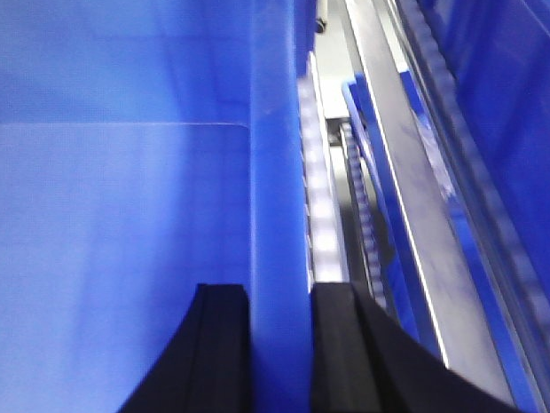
Prompt: please estimate depth for pixel <190, 51>
Response: ~0.276 metres.

Prompt: please estimate depth for pixel <454, 259>
Response: ~0.343 metres.

Prompt: please estimate depth for pixel <456, 132>
Response: ~0.452 metres.

Prompt: please estimate depth for pixel <248, 248>
Response: ~0.340 metres.

Prompt: please estimate depth for pixel <254, 289>
Response: ~0.109 metres.

Prompt: please estimate depth for pixel <287, 267>
Response: ~0.115 metres.

